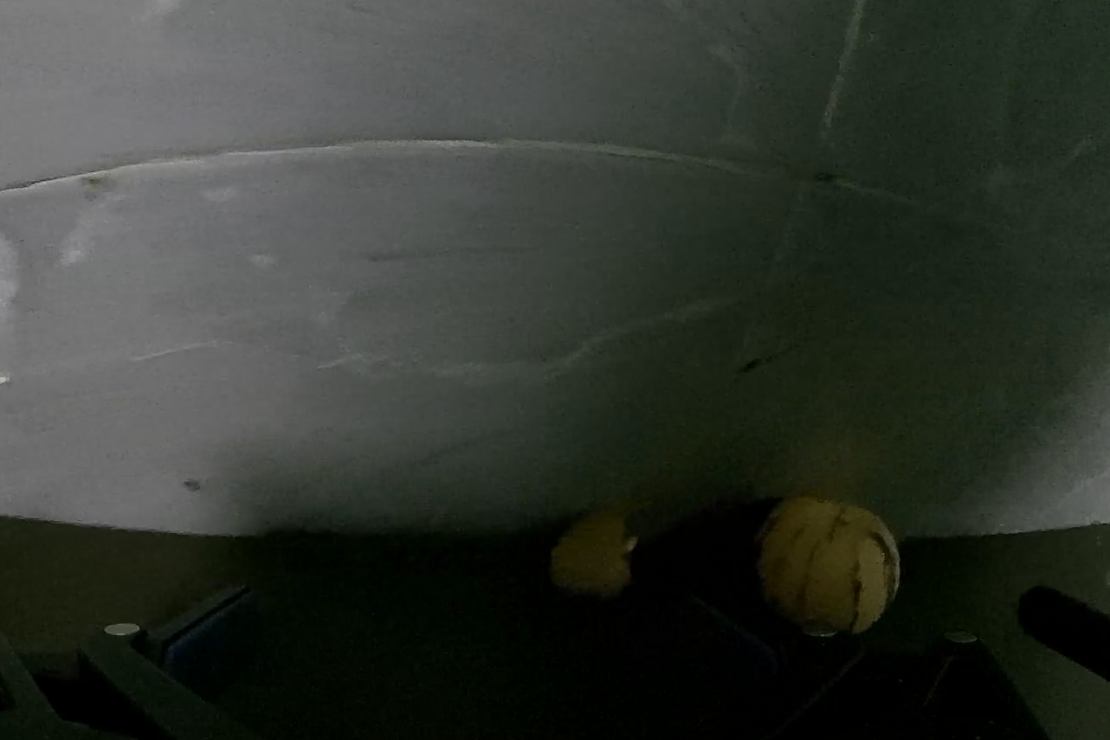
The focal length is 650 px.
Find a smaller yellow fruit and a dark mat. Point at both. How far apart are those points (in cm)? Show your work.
Smaller yellow fruit: pixel (594, 553), depth: about 17.1 cm
Dark mat: pixel (29, 560), depth: about 18.1 cm
Offset across the image: about 18.3 cm
Depth offset = 18.1 - 17.1 = 1.0 cm
Total distance = sqrt(offset across the image^2 + depth offset^2) = sqrt(18.3^2 + 1.0^2) = 18.3 cm
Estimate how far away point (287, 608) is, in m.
0.170
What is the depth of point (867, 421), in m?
0.157
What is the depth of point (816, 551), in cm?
16.2
